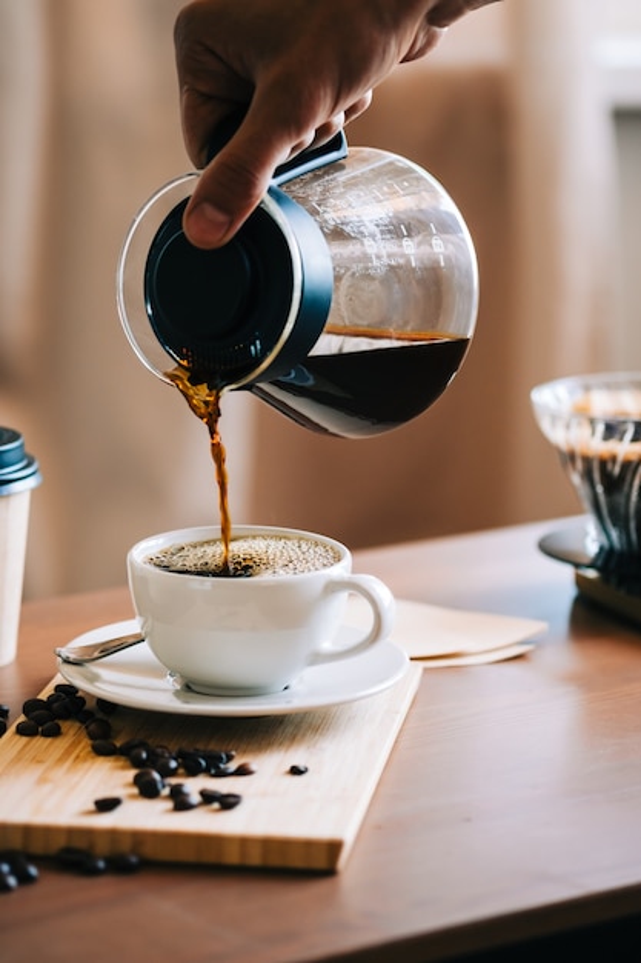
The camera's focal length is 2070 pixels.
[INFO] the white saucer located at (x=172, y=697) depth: 34 inches
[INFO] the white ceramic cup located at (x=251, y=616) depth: 34 inches
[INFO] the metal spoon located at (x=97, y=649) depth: 36 inches
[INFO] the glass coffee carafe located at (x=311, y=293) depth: 32 inches
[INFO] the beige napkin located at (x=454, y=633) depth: 40 inches
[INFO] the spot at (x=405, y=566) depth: 45 inches
